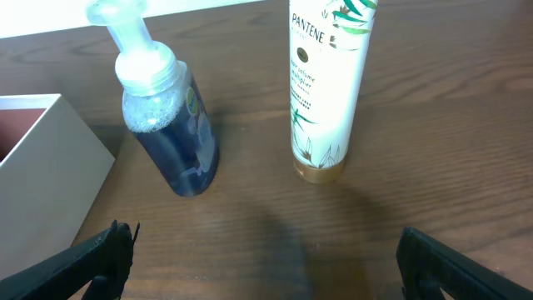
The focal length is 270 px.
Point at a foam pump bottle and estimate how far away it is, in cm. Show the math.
Pixel: (163, 111)
Edge pixels: (123, 106), (193, 80)
Apparent size = √((193 − 123)² + (106 − 80)²) = 75 px
True size ≈ 5.5 cm
Depth = focal length × true size ÷ apparent size = 270 × 5.5 ÷ 75 = 19.8 cm
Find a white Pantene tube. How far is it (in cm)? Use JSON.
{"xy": [330, 26], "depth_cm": 13.9}
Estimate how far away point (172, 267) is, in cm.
21.6
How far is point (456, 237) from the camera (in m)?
0.20
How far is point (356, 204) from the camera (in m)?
0.23
